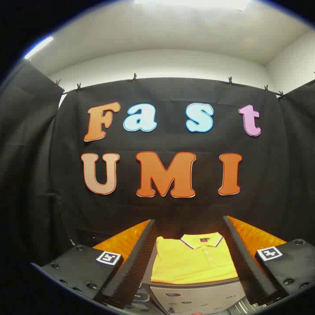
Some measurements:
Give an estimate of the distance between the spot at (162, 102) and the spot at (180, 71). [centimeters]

50.1 cm

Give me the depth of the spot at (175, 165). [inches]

33.8 in

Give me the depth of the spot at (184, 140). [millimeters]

884 mm

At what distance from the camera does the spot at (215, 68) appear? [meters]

1.071 m

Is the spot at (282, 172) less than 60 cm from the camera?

no

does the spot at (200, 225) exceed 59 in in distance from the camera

no

